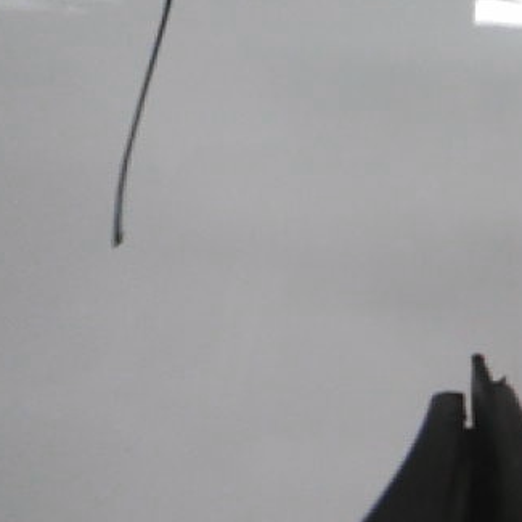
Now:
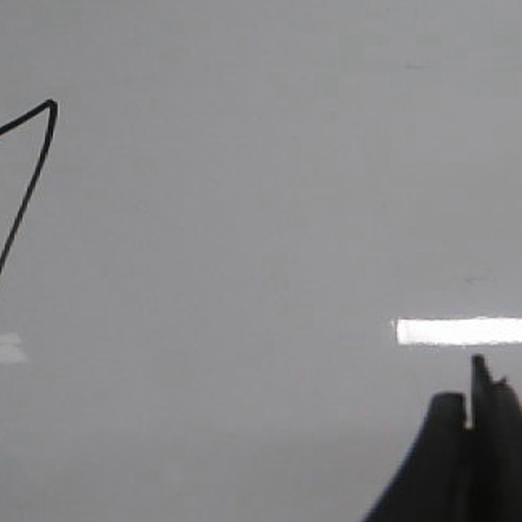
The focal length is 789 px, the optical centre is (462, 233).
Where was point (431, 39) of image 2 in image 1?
out of view
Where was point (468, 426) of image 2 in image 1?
on the gripper
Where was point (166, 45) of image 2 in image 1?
out of view
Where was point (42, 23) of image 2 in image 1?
out of view
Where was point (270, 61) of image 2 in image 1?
out of view
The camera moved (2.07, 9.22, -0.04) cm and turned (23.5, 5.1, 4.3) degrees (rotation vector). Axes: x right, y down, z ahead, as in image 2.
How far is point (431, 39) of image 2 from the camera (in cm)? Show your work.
Same point in image 1: out of view, so can't triangulate
Depth: about 36.7 cm
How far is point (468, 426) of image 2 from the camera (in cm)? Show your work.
Same point in image 1: it moves with the camera, so can't triangulate
Depth: about 10.2 cm
